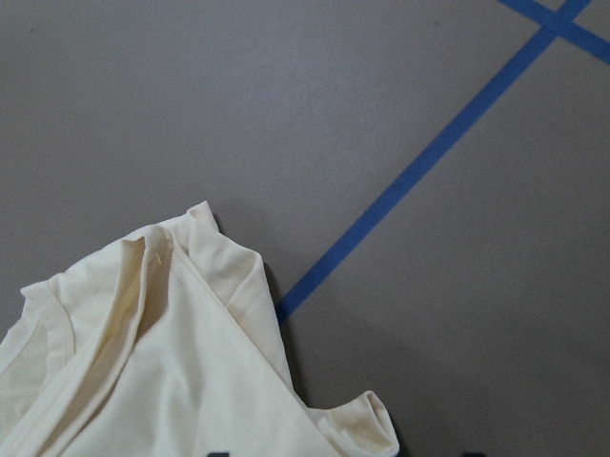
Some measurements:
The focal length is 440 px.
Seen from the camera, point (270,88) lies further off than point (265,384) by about 3 inches.
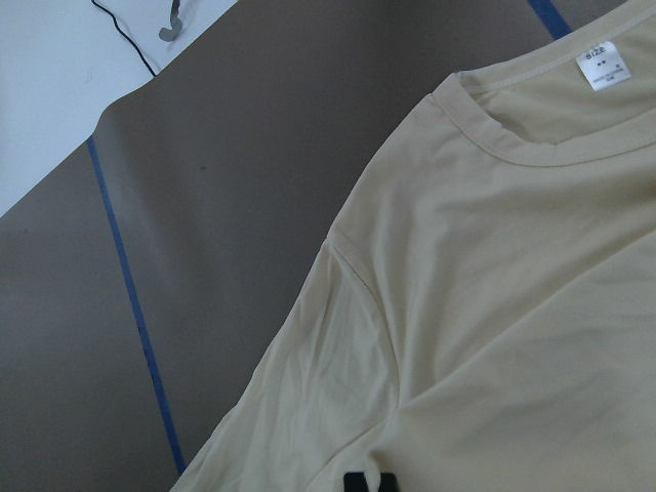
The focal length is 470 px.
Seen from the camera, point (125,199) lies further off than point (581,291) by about 8 inches.
